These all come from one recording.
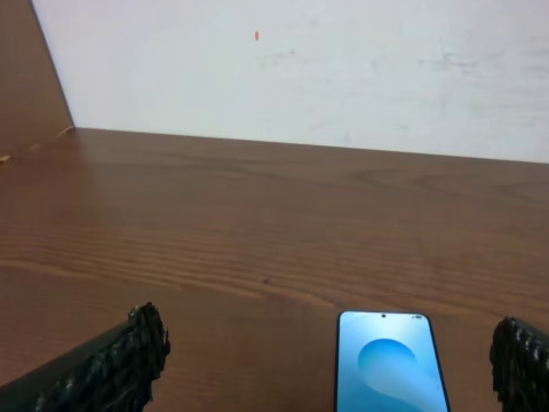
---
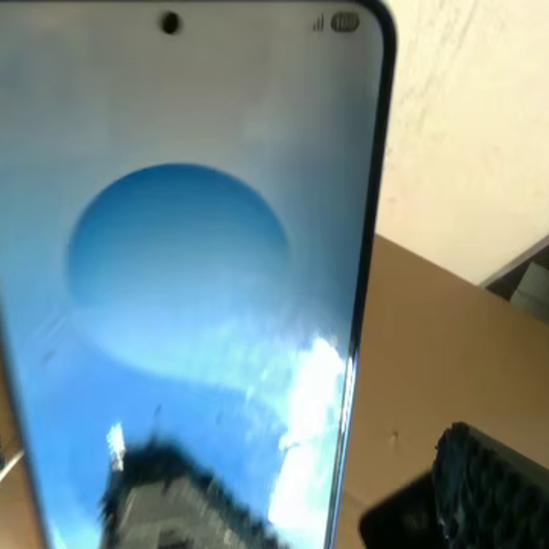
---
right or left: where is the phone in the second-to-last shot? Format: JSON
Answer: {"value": "right"}
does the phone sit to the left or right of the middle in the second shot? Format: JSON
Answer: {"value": "left"}
